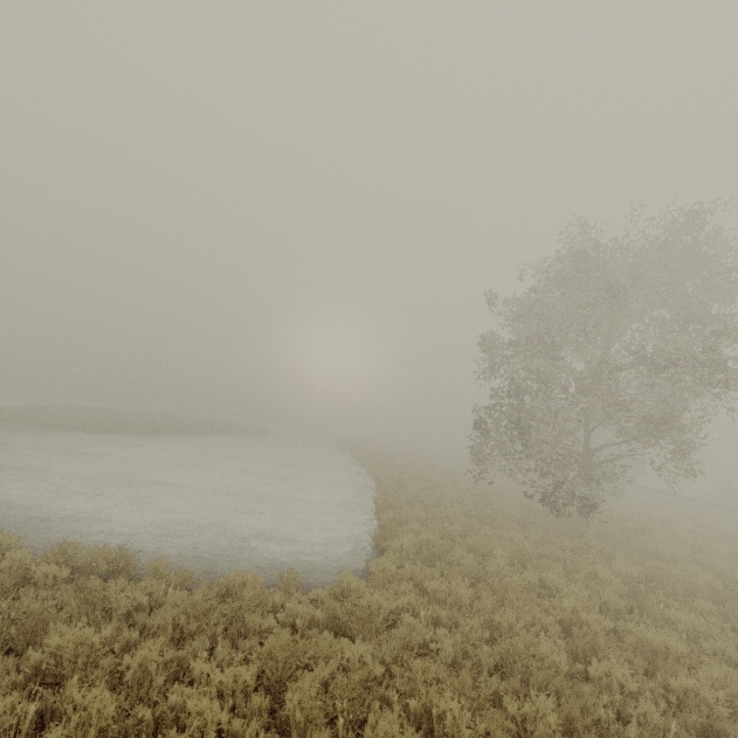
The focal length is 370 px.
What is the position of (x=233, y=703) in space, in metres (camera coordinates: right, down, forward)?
(-1.61, 3.99, 4.43)

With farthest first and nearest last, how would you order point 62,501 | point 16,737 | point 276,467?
1. point 276,467
2. point 62,501
3. point 16,737

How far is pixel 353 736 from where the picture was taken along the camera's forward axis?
4.18 metres

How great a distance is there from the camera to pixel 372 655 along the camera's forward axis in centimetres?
537

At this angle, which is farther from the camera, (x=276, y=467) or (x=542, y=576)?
(x=276, y=467)

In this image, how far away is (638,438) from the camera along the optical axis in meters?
15.2

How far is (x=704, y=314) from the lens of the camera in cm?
1504

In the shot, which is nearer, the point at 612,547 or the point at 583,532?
the point at 612,547

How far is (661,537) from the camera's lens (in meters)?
15.8

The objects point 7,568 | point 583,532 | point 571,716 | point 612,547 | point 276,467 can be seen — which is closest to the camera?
point 571,716

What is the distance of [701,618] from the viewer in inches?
295

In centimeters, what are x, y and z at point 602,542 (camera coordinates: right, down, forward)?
(862, 643, 1375)

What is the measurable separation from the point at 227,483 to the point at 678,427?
1928 cm

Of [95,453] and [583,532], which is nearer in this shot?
[583,532]

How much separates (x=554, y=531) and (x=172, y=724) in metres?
14.1

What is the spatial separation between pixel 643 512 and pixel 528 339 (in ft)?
51.6

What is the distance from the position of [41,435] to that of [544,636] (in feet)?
92.7

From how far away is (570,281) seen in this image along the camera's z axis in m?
14.9

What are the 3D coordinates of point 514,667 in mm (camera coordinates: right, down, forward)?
(2177, 4497, 5597)

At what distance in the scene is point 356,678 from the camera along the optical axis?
4.24 m

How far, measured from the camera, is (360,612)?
618cm

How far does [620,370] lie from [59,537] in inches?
709
